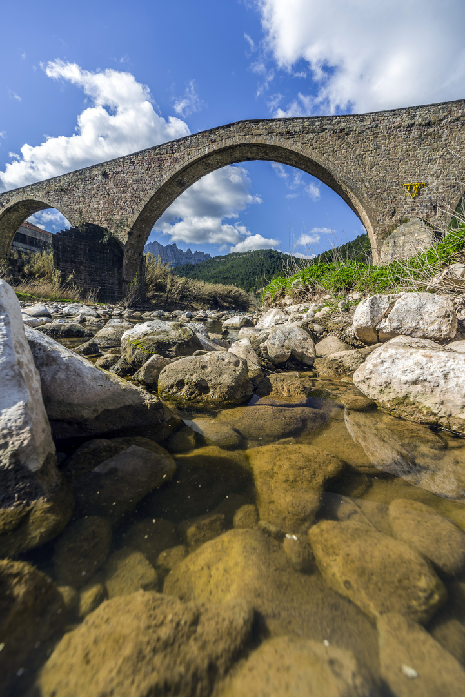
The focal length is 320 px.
<question>Out of the river stone in foreground near (x=88, y=393) and the wet rock near (x=272, y=592), which is closer in?</question>
<answer>That's the wet rock.</answer>
<question>How far from the wet rock near (x=272, y=592) is the river stone in foreground near (x=88, y=393)?</question>
<answer>Looks like 75.4 cm.</answer>
